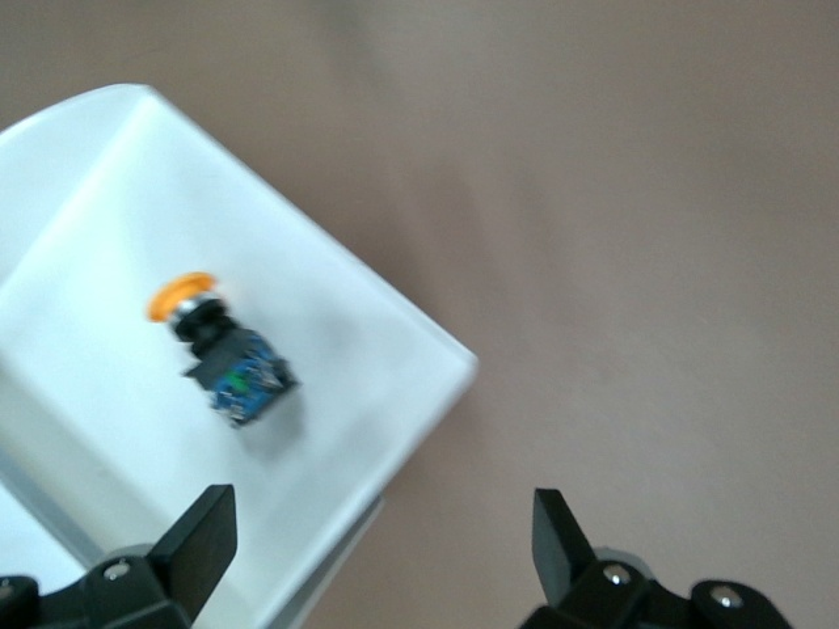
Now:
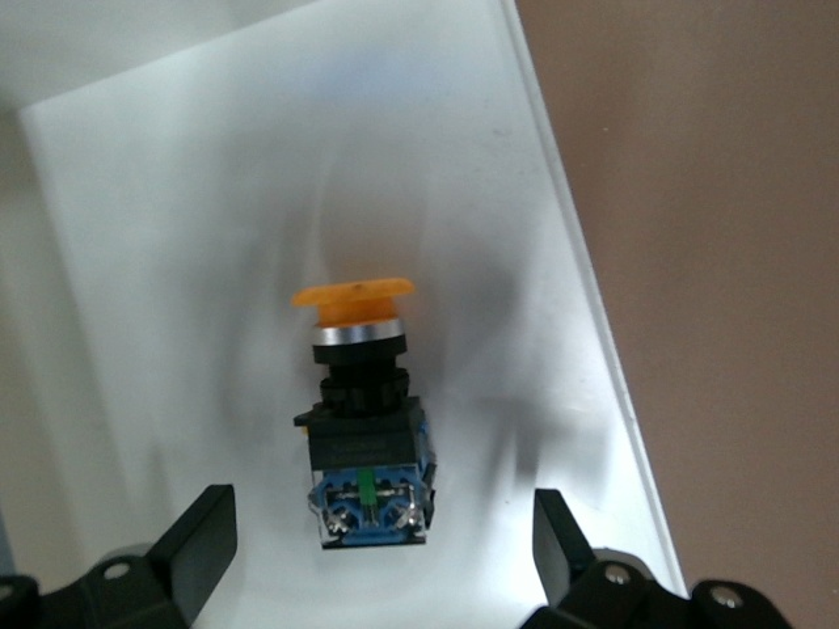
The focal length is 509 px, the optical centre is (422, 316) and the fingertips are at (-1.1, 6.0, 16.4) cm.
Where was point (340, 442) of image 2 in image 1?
[209, 367]
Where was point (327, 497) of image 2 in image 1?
[221, 401]
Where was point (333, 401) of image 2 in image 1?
[196, 351]
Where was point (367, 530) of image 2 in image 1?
[251, 403]
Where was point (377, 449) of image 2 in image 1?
[229, 359]
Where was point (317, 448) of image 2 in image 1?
[201, 378]
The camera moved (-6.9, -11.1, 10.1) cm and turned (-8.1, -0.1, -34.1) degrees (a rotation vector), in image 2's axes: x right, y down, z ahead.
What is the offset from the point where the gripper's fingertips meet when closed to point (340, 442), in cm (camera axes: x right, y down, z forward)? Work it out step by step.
In image 1: (209, 367)
Lens distortion: small
Corrected for the turn = (209, 367) rotated by (8.1, 0.1, 34.1) degrees = (236, 170)
Disparity in y = 170 - 442 = -272 px
Pixels from centre = 170 - 316 = -146 px
Depth = (focal length · move down - pixels from centre · move ahead) / disparity = (509 · (-11.1) - (-146) · 10.1) / (-272) = (-5649.9 - (-1474.6)) / (-272) = -4175.3 / (-272) = 15.4 cm
Right of the camera = (x - centre x) · depth / focal length = (340 - 422) · 15.4 / 509 = -2.5 cm
Down from the camera = (y - centre y) · depth / focal length = (442 - 316) · 15.4 / 509 = 3.8 cm
Offset = (right, down, depth) - fingertips = (-2.5, 3.8, 15.4) - (-1.1, 6.0, 16.4) = (-1.4, -2.2, -1.0) cm
If I closed now, would that point be between the fingertips? no
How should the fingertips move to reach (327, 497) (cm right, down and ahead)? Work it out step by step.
In image 1: (221, 401)
Lens distortion: small
Corrected for the turn = (221, 401) rotated by (8.1, 0.1, 34.1) degrees = (229, 206)
Disparity in y = 206 - 497 = -291 px
Pixels from centre = 206 - 316 = -110 px
Depth = (focal length · move down - pixels from centre · move ahead) / disparity = (509 · (-11.1) - (-110) · 10.1) / (-291) = (-5649.9 - (-1111)) / (-291) = -4538.9 / (-291) = 15.6 cm
Right of the camera = (x - centre x) · depth / focal length = (327 - 422) · 15.6 / 509 = -2.9 cm
Down from the camera = (y - centre y) · depth / focal length = (497 - 316) · 15.6 / 509 = 5.5 cm
Offset = (right, down, depth) - fingertips = (-2.9, 5.5, 15.6) - (-1.1, 6.0, 16.4) = (-1.8, -0.5, -0.8) cm
If I closed now, would that point be between the fingertips? yes
